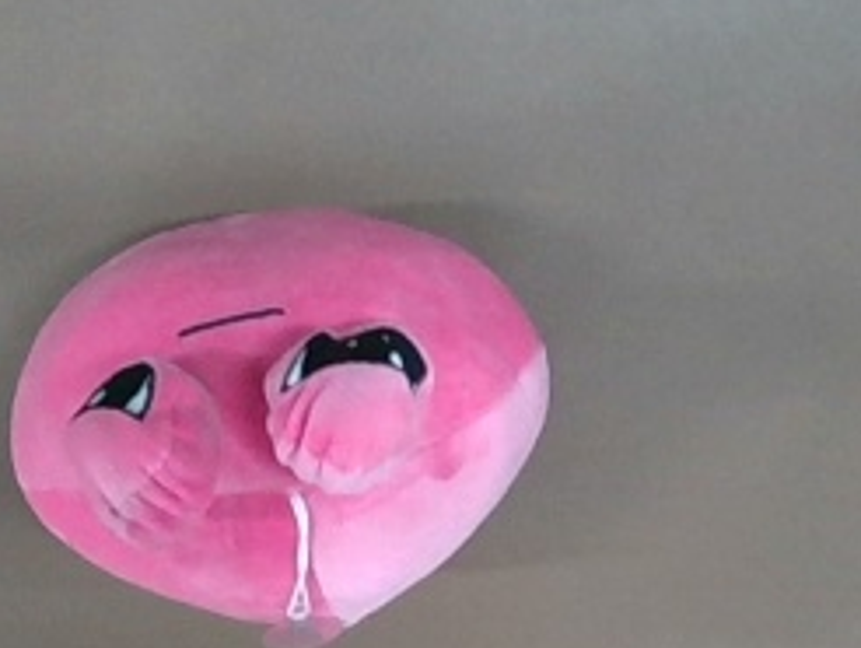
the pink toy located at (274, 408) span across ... 162 millimetres
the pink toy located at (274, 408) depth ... 382 millimetres
